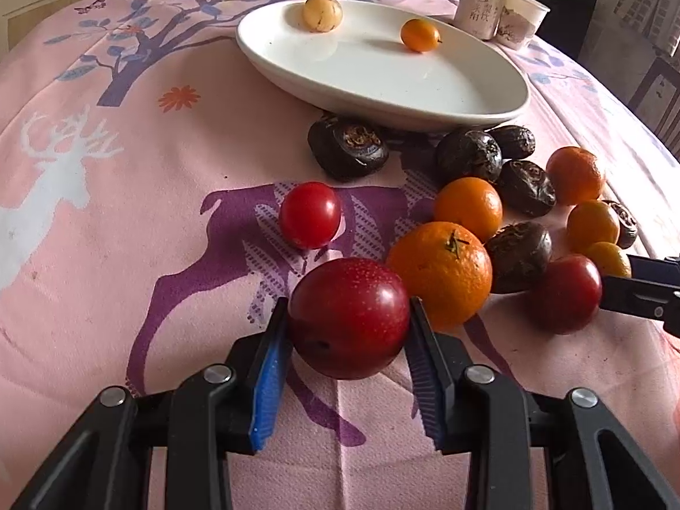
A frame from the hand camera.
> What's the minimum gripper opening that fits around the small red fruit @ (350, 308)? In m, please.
Just about 0.036 m.
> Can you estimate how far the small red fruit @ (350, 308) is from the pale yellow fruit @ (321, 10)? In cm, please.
approx 32.0 cm
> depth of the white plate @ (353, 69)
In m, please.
I'd estimate 0.283 m.
